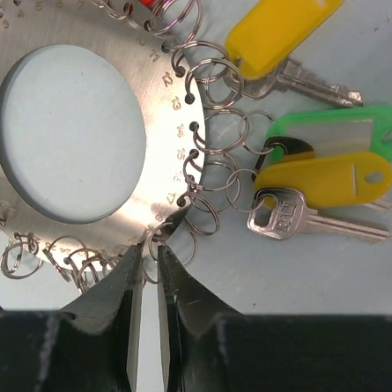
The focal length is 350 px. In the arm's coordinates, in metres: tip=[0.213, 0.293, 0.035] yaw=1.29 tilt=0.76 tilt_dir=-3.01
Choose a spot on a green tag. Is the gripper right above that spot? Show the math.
Green tag: pixel (342, 132)
Spot straight below the gripper: (163, 240)
Error right in the picture ≈ 0.072 m
Error up in the picture ≈ 0.050 m
Picture right, in the arm's axes = (cos(yaw), sin(yaw)) = (cos(1.29), sin(1.29)) = (0.277, 0.961)
Picture up, in the arm's axes = (-sin(yaw), cos(yaw)) = (-0.961, 0.277)
Move = error right * picture right + error up * picture up = 0.072 * (0.277, 0.961) + 0.050 * (-0.961, 0.277) = (-0.028, 0.083) m
Goal = tip + move = (0.213, 0.293) + (-0.028, 0.083) = (0.185, 0.376) m
Length of the move = sqrt((-0.028)^2 + 0.083^2) = 0.088 m
Lined up (within 0.02 m)? 0.088 >= 0.02, so no
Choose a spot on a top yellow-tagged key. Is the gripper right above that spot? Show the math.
Top yellow-tagged key: pixel (276, 40)
Spot straight below the gripper: (163, 240)
Error right in the picture ≈ 0.047 m
Error up in the picture ≈ 0.083 m
Picture right, in the arm's axes = (cos(yaw), sin(yaw)) = (cos(1.29), sin(1.29)) = (0.277, 0.961)
Picture up, in the arm's axes = (-sin(yaw), cos(yaw)) = (-0.961, 0.277)
Move = error right * picture right + error up * picture up = 0.047 * (0.277, 0.961) + 0.083 * (-0.961, 0.277) = (-0.067, 0.068) m
Goal = tip + move = (0.213, 0.293) + (-0.067, 0.068) = (0.146, 0.361) m
Length of the move = sqrt((-0.067)^2 + 0.068^2) = 0.095 m
Lined up (within 0.02 m)? 0.095 >= 0.02, so no
